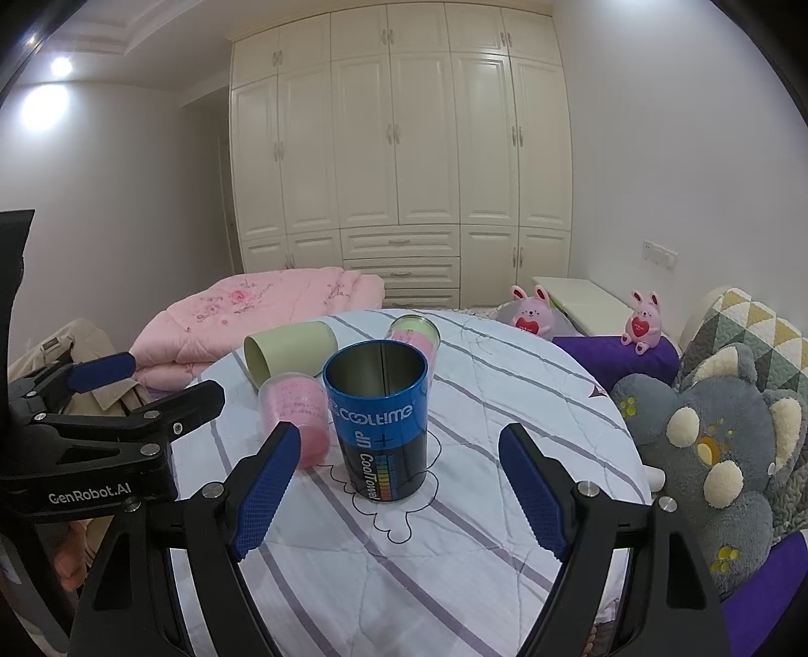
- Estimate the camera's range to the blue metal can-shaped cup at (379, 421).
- 17.3 centimeters.
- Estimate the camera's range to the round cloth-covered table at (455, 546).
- 17.6 centimeters.
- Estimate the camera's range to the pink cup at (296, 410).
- 24.1 centimeters.
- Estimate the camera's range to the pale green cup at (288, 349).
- 33.4 centimeters.
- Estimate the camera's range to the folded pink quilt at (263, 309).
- 108.0 centimeters.
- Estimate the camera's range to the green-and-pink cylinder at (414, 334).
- 33.3 centimeters.
